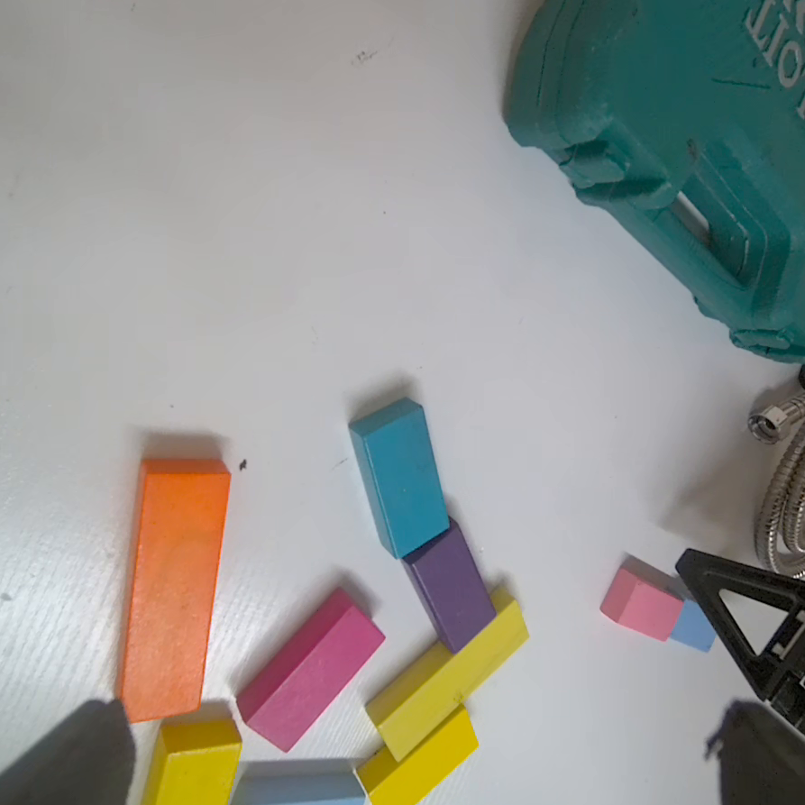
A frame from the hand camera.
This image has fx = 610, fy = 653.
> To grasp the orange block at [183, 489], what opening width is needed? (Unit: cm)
2.7 centimeters.
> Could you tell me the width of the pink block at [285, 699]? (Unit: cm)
3.1 centimeters.
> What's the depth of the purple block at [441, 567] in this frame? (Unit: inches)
11.1 inches.
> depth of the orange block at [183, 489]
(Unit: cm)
20.7 centimeters.
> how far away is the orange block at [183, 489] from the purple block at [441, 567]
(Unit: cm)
12.6 centimeters.
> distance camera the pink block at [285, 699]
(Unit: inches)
9.9 inches.
